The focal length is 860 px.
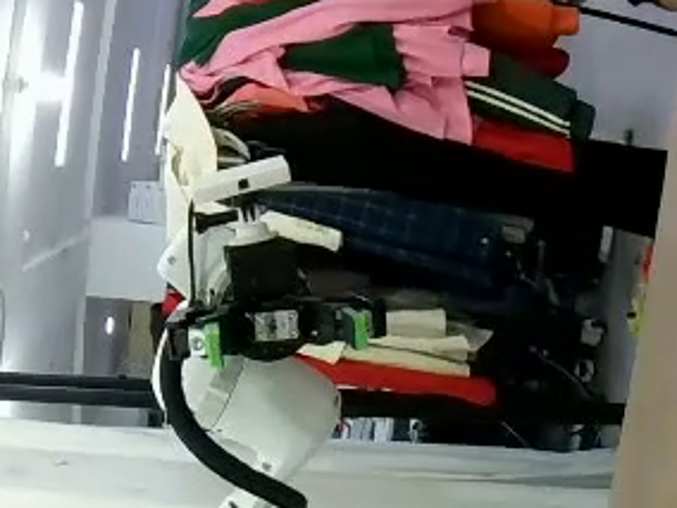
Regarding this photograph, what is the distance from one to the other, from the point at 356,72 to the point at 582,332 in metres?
1.57

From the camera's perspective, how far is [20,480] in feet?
5.80

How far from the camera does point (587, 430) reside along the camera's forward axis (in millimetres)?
2636

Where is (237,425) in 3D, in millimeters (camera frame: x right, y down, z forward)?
(-87, 145, 726)

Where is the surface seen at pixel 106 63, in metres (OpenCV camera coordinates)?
(-1.303, -1.090, 4.698)

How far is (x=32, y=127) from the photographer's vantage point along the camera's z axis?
379.6 cm

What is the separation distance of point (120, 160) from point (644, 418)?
4744 millimetres

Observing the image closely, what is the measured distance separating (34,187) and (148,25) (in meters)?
1.91

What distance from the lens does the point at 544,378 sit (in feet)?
8.54

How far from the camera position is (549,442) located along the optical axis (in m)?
2.61

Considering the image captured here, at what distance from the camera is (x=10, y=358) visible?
12.424 feet

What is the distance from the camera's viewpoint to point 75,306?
477.9 centimetres

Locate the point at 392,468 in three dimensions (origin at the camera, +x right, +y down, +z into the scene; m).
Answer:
(0.136, 0.550, 2.178)

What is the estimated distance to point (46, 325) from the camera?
14.117ft

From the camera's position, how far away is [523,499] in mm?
2067
